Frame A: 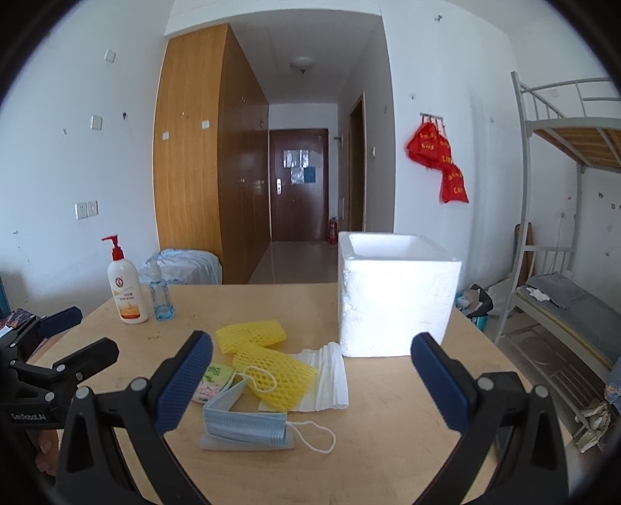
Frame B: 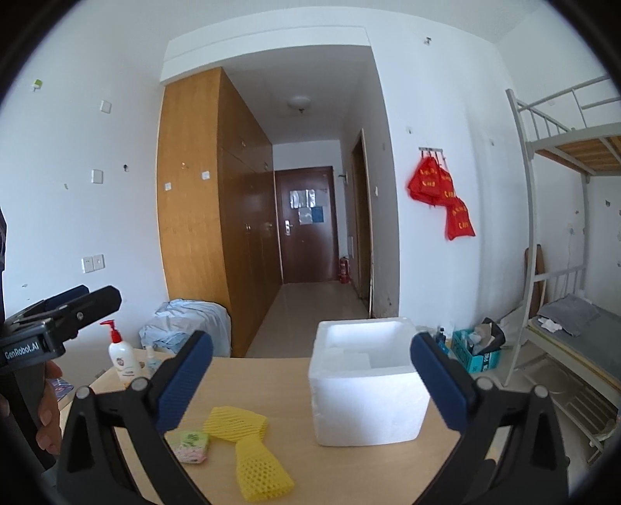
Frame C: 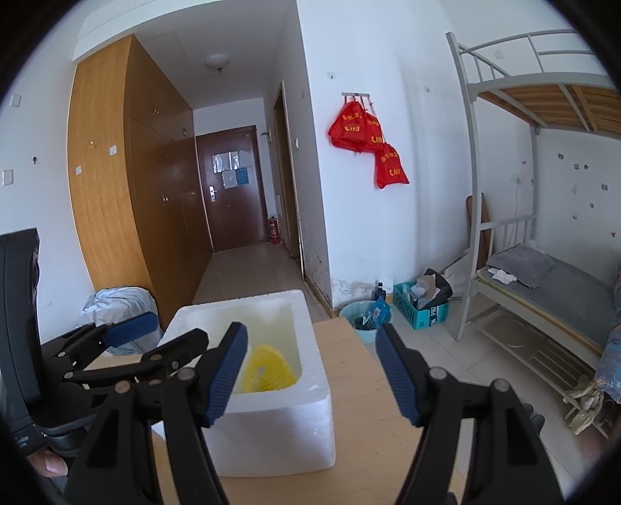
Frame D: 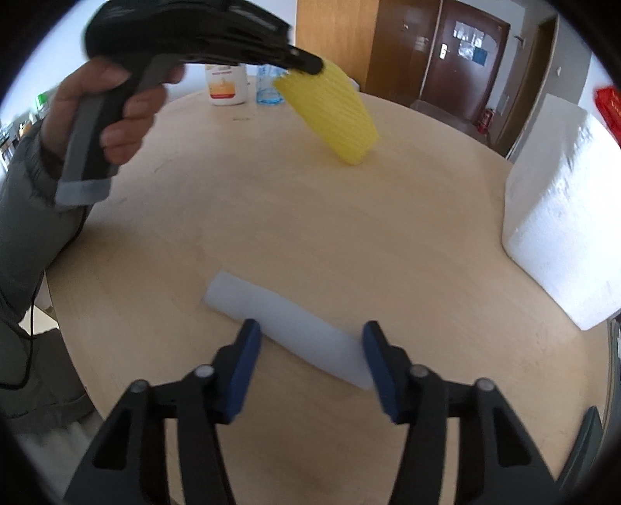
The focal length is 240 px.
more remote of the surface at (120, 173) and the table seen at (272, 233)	the surface at (120, 173)
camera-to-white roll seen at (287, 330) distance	12.0 cm
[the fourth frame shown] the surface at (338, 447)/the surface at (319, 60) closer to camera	the surface at (338, 447)
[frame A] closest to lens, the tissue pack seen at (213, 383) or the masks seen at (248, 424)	the masks
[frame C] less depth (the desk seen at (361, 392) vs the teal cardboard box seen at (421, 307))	the desk
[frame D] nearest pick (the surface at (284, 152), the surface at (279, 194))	the surface at (279, 194)
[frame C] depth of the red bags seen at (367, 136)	123.8 cm
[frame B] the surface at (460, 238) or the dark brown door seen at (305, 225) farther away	the dark brown door seen at (305, 225)
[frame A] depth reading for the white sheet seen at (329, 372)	29.7 cm
